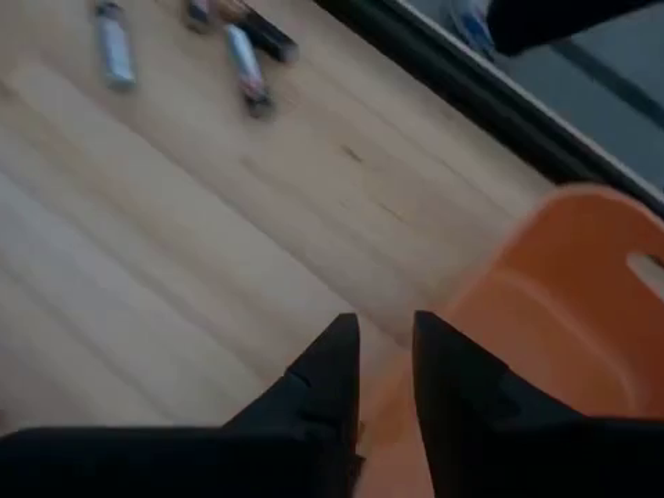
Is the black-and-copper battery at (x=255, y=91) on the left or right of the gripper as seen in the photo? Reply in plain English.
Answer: In the photo, the black-and-copper battery at (x=255, y=91) is found to the left of the gripper.
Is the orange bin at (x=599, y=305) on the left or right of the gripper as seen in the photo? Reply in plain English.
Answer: In the photo, the orange bin is found to the right of the gripper.
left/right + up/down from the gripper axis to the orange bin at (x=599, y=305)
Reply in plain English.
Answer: The in-plane displacement from the gripper axis to the orange bin at (x=599, y=305) amounts to 0.121 meters to the right and 0.046 meters down.
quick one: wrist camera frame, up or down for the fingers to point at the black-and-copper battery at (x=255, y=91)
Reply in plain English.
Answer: In image space, the end effector points at the black-and-copper battery at (x=255, y=91) after moving up.
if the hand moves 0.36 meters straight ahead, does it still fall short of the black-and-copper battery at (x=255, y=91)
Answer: no
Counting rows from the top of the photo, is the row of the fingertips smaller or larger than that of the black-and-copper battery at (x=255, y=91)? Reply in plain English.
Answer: The row number is larger for the fingertips.
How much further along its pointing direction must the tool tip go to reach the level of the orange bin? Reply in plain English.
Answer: The along-axis distance from the fingertips to the orange bin works out to 0.100 meters.
